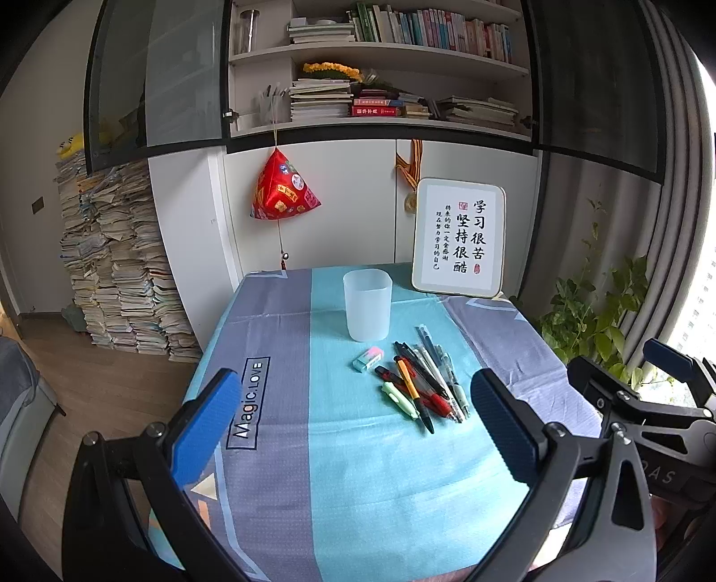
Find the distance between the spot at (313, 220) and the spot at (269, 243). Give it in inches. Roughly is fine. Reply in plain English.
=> Approximately 6 inches.
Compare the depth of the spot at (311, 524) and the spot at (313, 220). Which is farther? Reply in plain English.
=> The spot at (313, 220).
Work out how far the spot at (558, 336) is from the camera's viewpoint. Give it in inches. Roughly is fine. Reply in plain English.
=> Maybe 22 inches.
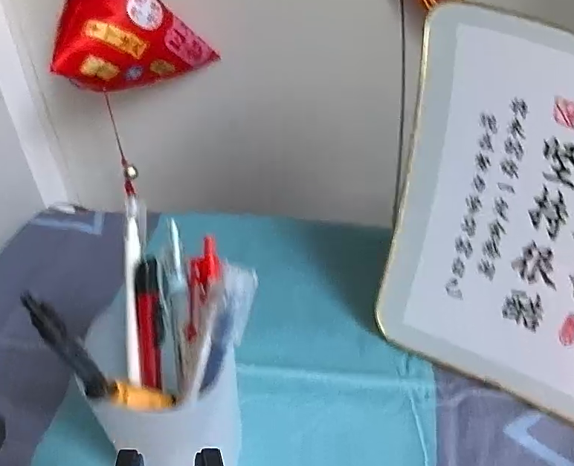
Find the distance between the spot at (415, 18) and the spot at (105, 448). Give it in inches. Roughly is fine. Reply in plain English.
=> Approximately 21 inches.
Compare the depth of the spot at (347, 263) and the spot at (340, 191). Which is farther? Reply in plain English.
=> The spot at (340, 191).
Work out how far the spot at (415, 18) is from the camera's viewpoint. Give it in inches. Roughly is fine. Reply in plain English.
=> Maybe 19 inches.
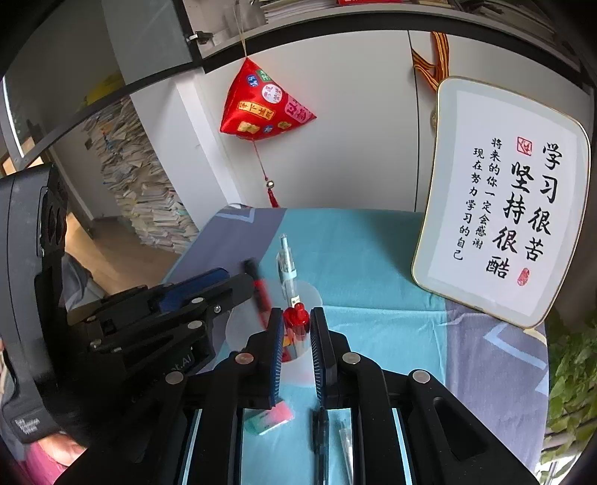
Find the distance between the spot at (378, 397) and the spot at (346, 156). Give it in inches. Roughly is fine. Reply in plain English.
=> Approximately 21 inches.
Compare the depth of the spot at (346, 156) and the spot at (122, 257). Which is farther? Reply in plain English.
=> The spot at (122, 257).
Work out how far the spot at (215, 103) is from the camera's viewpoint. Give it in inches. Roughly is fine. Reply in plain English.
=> Maybe 19 inches.
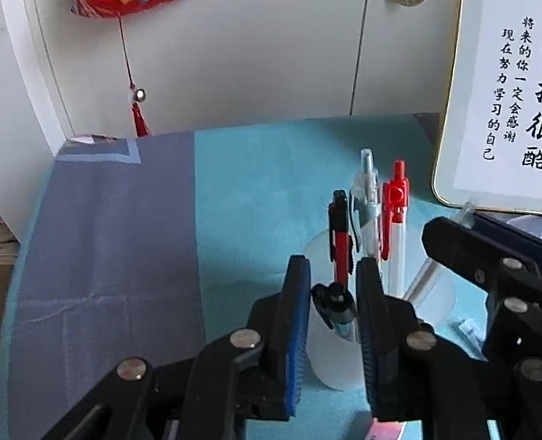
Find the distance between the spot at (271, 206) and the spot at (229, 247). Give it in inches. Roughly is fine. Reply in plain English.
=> Approximately 2 inches.
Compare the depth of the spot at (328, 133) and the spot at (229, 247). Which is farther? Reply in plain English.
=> The spot at (328, 133).
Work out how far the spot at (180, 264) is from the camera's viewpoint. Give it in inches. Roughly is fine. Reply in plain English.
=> Maybe 11 inches.
